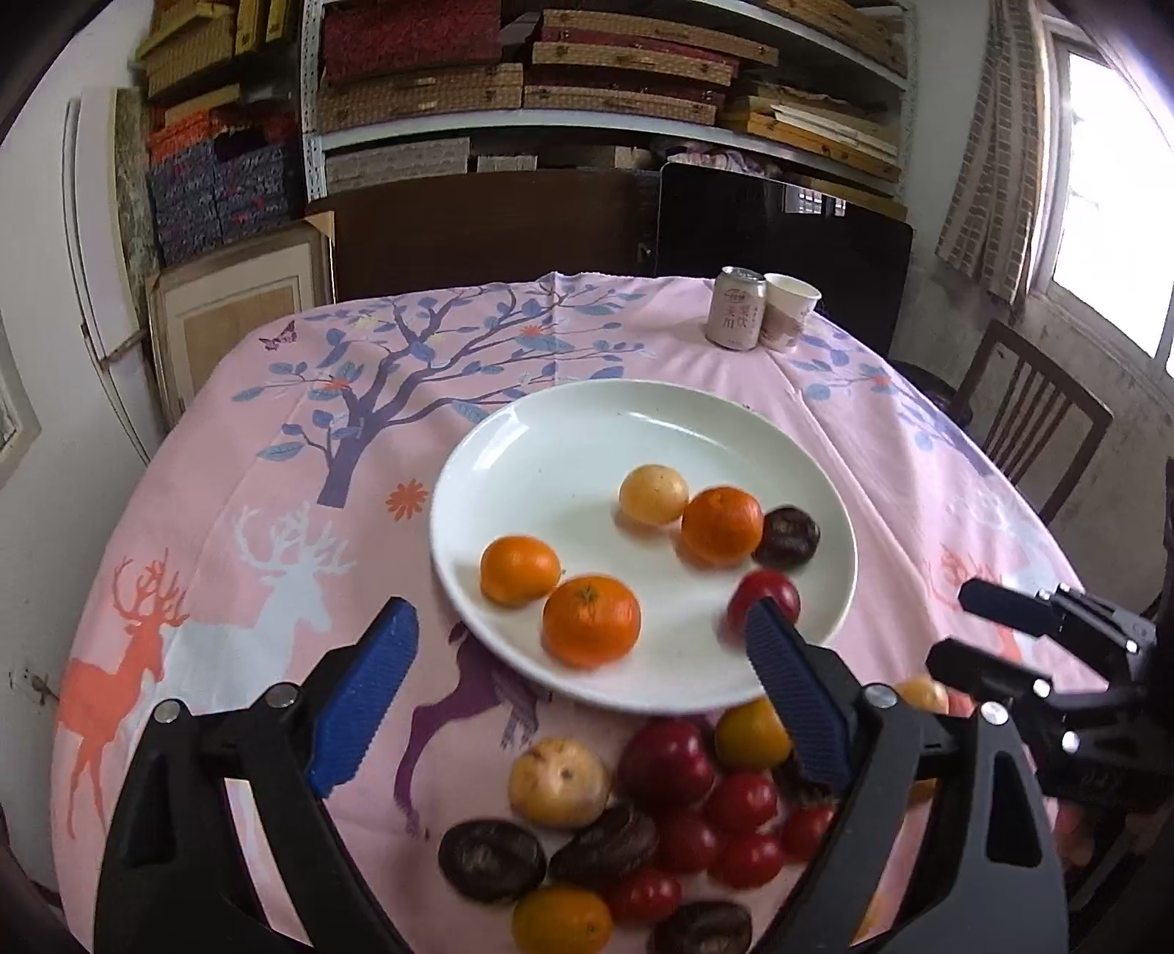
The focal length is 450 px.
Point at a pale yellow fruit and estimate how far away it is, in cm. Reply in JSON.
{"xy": [654, 494], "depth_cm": 25.8}
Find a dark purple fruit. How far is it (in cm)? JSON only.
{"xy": [787, 538], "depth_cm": 25.0}
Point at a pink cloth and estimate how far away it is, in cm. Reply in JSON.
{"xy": [221, 514], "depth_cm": 25.8}
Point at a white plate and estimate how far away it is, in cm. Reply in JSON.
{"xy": [514, 470], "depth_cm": 30.0}
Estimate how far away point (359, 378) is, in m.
0.412
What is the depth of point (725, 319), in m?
0.481
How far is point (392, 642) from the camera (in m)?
0.096
